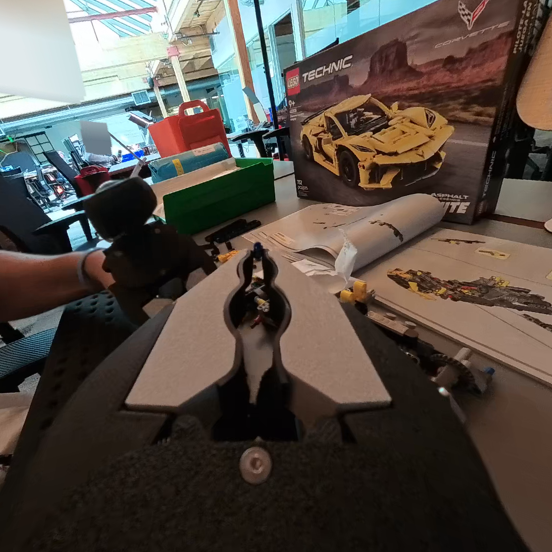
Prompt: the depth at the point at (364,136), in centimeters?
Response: Approximately 46.9 centimeters.

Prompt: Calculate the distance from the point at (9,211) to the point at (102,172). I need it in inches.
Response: Approximately 74.2 inches.

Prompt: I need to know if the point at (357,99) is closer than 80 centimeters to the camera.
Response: Yes.

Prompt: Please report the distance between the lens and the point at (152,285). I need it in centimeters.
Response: Approximately 23.8 centimeters.

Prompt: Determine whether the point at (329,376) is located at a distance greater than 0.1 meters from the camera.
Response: No.

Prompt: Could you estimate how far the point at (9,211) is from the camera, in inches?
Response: Approximately 43.9 inches.

